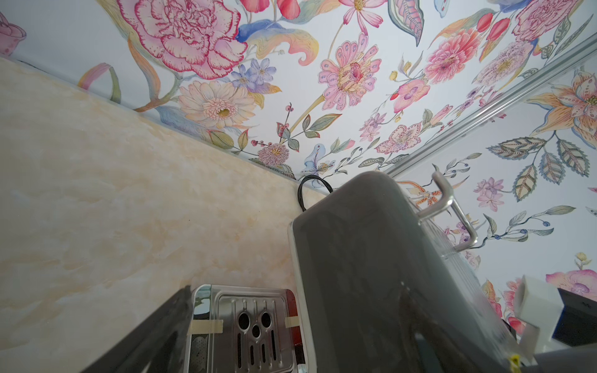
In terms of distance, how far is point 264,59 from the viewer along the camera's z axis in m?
0.360

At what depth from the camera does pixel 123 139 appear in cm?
30.3

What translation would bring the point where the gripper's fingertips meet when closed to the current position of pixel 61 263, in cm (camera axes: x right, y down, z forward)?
(-21.9, 2.1, 10.0)

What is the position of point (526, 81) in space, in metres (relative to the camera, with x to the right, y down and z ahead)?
(0.687, -0.278, 0.620)

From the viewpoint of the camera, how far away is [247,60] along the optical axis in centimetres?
35.4

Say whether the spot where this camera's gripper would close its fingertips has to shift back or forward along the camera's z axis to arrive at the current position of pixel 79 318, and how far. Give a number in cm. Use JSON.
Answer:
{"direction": "forward", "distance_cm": 9.1}

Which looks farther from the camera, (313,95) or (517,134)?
(517,134)

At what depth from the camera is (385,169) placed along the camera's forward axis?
0.821 metres

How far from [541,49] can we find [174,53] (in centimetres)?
86.7

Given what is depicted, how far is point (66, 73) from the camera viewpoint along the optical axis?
29.8cm

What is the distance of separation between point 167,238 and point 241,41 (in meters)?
0.295

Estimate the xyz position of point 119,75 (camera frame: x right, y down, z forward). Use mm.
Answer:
(-268, -152, 318)

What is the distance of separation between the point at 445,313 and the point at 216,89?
16.14 inches

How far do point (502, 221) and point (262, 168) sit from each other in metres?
0.700

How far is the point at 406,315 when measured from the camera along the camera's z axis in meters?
0.090

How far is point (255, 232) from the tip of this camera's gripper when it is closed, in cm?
32.2

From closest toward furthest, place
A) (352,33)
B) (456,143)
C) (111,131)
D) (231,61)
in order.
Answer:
(111,131) < (231,61) < (352,33) < (456,143)

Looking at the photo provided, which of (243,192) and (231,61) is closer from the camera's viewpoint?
(231,61)

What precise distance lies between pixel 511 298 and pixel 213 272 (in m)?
0.763

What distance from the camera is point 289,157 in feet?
1.914

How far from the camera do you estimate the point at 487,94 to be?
2.075 feet

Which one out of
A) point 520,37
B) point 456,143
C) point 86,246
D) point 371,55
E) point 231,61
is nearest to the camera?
point 86,246

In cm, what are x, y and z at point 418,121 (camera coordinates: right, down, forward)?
(37.6, -17.3, 63.7)

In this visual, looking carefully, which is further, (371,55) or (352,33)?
(371,55)

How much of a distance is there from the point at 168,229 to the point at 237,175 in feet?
0.612

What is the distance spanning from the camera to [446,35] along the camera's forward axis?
0.430 meters

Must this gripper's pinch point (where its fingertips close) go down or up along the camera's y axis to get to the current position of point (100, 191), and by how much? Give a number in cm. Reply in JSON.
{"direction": "up", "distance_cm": 4.0}
